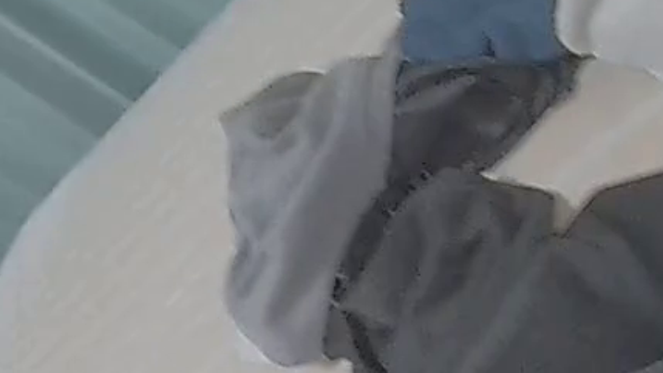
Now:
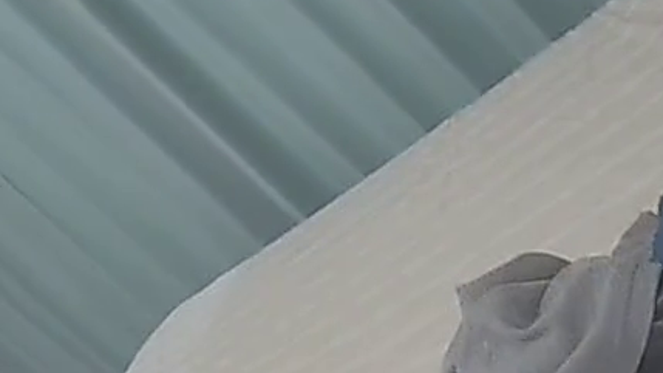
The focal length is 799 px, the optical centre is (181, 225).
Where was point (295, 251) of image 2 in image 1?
[124, 136]
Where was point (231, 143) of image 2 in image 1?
[54, 45]
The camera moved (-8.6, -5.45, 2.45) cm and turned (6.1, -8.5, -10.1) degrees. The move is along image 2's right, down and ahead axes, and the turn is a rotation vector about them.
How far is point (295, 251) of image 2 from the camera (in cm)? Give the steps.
Same point in image 1: (124, 136)
Lens distortion: small
Corrected for the turn = (124, 136) rotated by (-6.1, 8.5, 10.1) degrees = (251, 223)
Shift in x = 251 - 295 = -44 px
Pixels from centre = 251 - 181 = 70 px
Depth = (focal length * move right - pixels from centre * move ahead) / shift = (799 * (-8.6) - 70 * 2.45) / (-44) = (-6871.4 - 171.5) / (-44) = -7042.9 / (-44) = 160.1 cm
